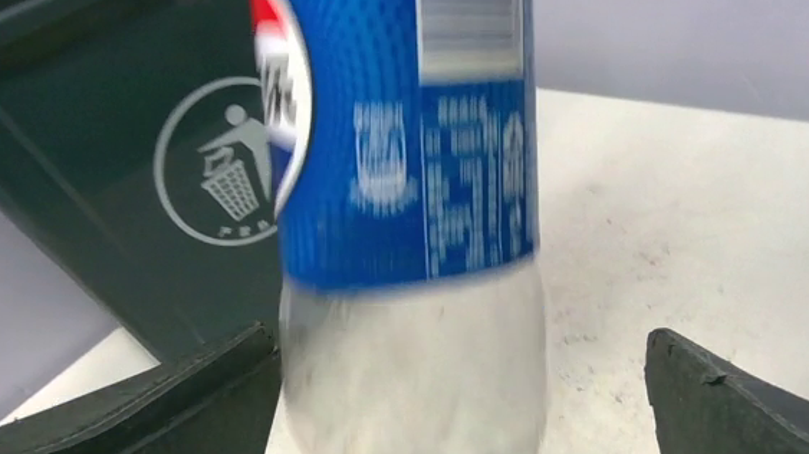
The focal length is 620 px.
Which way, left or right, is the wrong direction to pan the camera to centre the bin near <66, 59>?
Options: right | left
right
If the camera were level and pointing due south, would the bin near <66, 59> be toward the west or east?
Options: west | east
east
